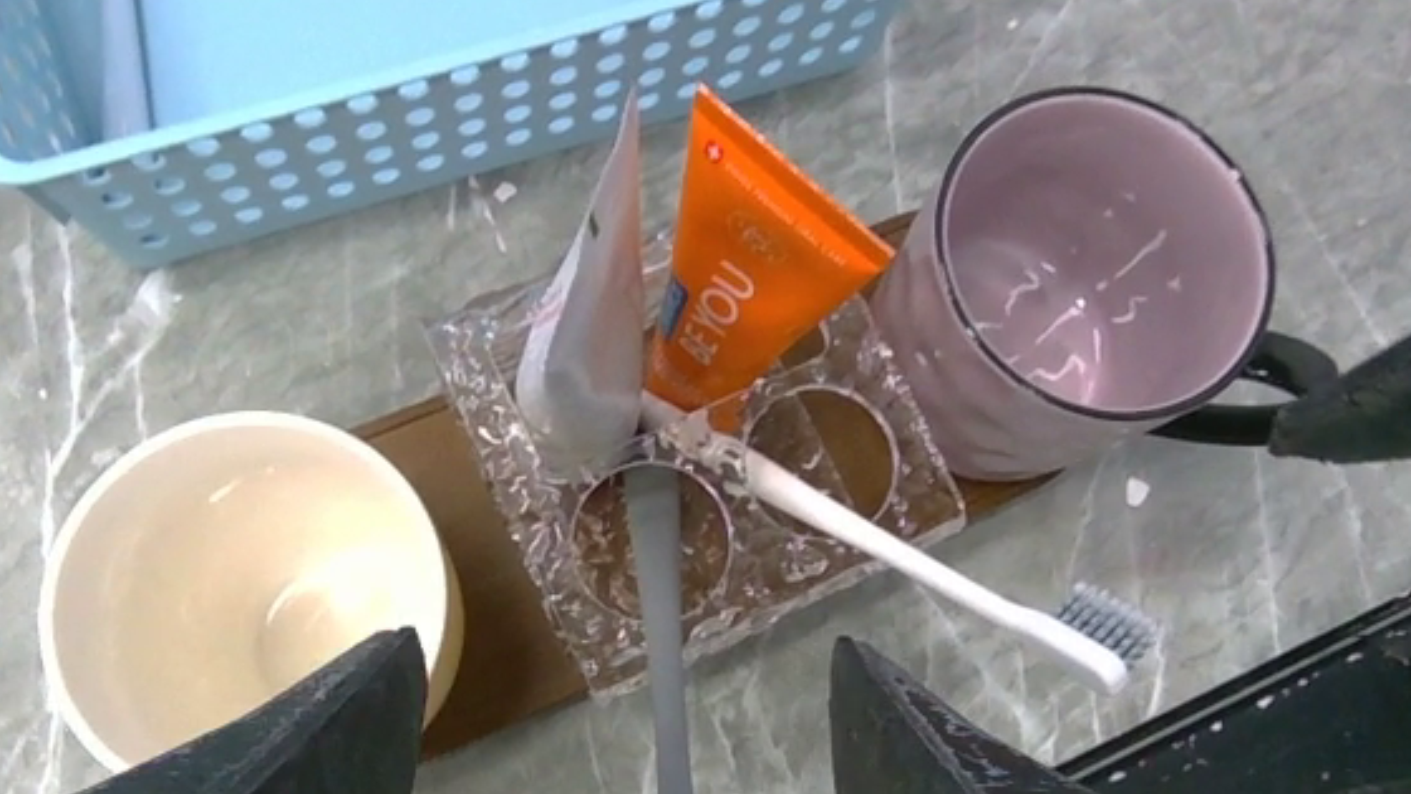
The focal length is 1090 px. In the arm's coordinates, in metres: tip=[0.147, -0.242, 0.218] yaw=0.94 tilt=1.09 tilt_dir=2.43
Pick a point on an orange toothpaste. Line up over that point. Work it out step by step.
Orange toothpaste: at (739, 263)
Going straight down, the gripper lands at: (562, 709)
Offset right in the picture ~ 0.028 m
Offset up in the picture ~ 0.087 m
Picture right, in the arm's axes = (cos(yaw), sin(yaw)) = (cos(0.94), sin(0.94)) = (0.590, 0.808)
Picture up, in the arm's axes = (-sin(yaw), cos(yaw)) = (-0.808, 0.590)
Move = offset right * picture right + offset up * picture up = 0.028 * (0.590, 0.808) + 0.087 * (-0.808, 0.590) = (-0.054, 0.074) m
Target = tip + move = (0.147, -0.242) + (-0.054, 0.074) = (0.093, -0.168) m
Distance to move = sqrt((-0.054)**2 + 0.074**2) = 0.092 m
Lined up to begin with (within 0.02 m)? 0.092 >= 0.02, so no
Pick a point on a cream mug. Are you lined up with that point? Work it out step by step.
Cream mug: at (235, 578)
Going straight down, the gripper lands at: (562, 709)
Offset right in the picture ~ -0.088 m
Offset up in the picture ~ 0.031 m
Picture right, in the arm's axes = (cos(yaw), sin(yaw)) = (cos(0.94), sin(0.94)) = (0.590, 0.808)
Picture up, in the arm's axes = (-sin(yaw), cos(yaw)) = (-0.808, 0.590)
Move = offset right * picture right + offset up * picture up = -0.088 * (0.590, 0.808) + 0.031 * (-0.808, 0.590) = (-0.077, -0.053) m
Target = tip + move = (0.147, -0.242) + (-0.077, -0.053) = (0.070, -0.295) m
Distance to move = sqrt((-0.077)**2 + (-0.053)**2) = 0.093 m
Lined up (within 0.02 m)? 0.093 >= 0.02, so no
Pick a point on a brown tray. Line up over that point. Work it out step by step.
Brown tray: at (500, 654)
Going straight down, the gripper lands at: (562, 709)
Offset right in the picture ~ -0.020 m
Offset up in the picture ~ 0.017 m
Picture right, in the arm's axes = (cos(yaw), sin(yaw)) = (cos(0.94), sin(0.94)) = (0.590, 0.808)
Picture up, in the arm's axes = (-sin(yaw), cos(yaw)) = (-0.808, 0.590)
Move = offset right * picture right + offset up * picture up = -0.020 * (0.590, 0.808) + 0.017 * (-0.808, 0.590) = (-0.026, -0.006) m
Target = tip + move = (0.147, -0.242) + (-0.026, -0.006) = (0.121, -0.248) m
Distance to move = sqrt((-0.026)**2 + (-0.006)**2) = 0.027 m
Lined up to begin with (within 0.02 m)? 0.027 >= 0.02, so no
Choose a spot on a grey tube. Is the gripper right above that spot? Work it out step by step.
Grey tube: at (588, 328)
Going straight down, the gripper lands at: (562, 709)
Offset right in the picture ~ -0.005 m (measured in the arm's xy plane; from this camera angle, the point appears right of the landing spot)
Offset up in the picture ~ 0.061 m
Picture right, in the arm's axes = (cos(yaw), sin(yaw)) = (cos(0.94), sin(0.94)) = (0.590, 0.808)
Picture up, in the arm's axes = (-sin(yaw), cos(yaw)) = (-0.808, 0.590)
Move = offset right * picture right + offset up * picture up = -0.005 * (0.590, 0.808) + 0.061 * (-0.808, 0.590) = (-0.052, 0.032) m
Target = tip + move = (0.147, -0.242) + (-0.052, 0.032) = (0.095, -0.210) m
Distance to move = sqrt((-0.052)**2 + 0.032**2) = 0.061 m
Lined up (within 0.02 m)? 0.061 >= 0.02, so no
